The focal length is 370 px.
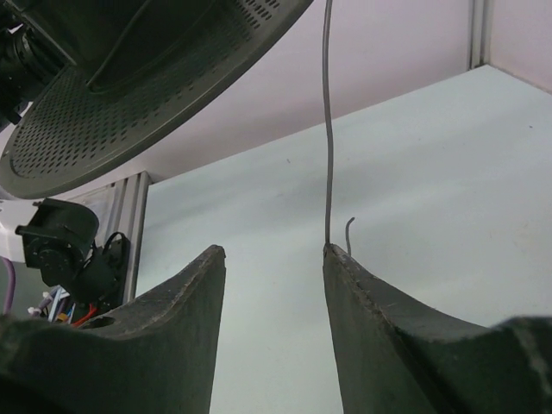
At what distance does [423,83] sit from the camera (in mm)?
794

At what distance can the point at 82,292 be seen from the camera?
48.7cm

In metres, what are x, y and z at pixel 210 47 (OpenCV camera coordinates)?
(-0.022, -0.053, 0.123)

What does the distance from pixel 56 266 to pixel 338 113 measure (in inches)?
23.46

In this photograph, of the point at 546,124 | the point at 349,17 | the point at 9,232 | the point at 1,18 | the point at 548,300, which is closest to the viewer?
the point at 1,18

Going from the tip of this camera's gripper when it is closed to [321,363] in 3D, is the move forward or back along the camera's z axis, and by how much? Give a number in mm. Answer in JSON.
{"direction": "forward", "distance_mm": 223}

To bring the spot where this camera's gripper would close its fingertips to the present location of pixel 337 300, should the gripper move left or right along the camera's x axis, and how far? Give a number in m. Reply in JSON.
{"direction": "right", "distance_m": 0.020}

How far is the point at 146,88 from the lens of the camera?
133 millimetres

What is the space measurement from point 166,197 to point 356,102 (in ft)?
1.434

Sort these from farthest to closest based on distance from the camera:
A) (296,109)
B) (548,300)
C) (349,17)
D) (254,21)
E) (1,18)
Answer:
(296,109) > (349,17) > (548,300) > (1,18) > (254,21)

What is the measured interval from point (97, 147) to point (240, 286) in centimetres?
37.5

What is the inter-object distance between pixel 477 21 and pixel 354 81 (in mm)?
262

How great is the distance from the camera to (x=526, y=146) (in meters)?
0.521

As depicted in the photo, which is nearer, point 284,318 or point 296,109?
point 284,318

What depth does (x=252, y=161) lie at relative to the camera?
69.7 centimetres

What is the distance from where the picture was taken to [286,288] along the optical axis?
0.454 meters

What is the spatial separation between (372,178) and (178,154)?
1.356 feet

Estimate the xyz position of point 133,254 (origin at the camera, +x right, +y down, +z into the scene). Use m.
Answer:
(-0.225, 0.074, 0.581)

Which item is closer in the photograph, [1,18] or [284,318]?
[1,18]

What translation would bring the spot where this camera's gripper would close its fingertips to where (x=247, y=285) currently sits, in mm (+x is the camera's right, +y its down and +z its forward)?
(-35, 83, 327)

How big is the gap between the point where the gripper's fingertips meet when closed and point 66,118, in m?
0.106

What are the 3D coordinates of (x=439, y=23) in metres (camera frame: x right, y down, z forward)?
(0.321, -0.360, 0.725)

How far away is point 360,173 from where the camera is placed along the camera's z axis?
581mm

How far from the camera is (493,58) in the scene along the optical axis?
0.727 meters

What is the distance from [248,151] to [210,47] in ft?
2.003

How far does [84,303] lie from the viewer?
49.9cm
